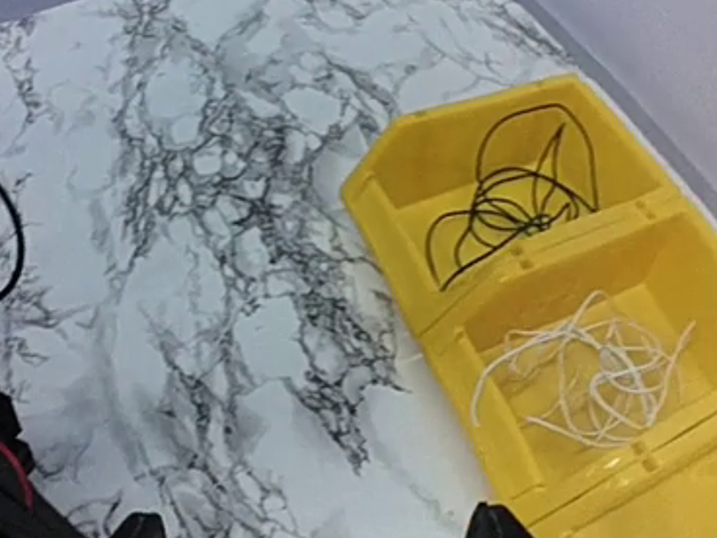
| sensor-to-point at (351, 182) distance | 42.9cm |
| the point at (468, 4)/the point at (632, 527) farther from lens | the point at (468, 4) |
| straight-line distance the point at (558, 174) to the point at (357, 363) | 20.9cm |
| camera range to the point at (630, 207) | 36.7cm |
| more distant: the point at (166, 170) or the point at (357, 363) | the point at (166, 170) |
| distance from camera to the point at (558, 174) | 48.0cm |
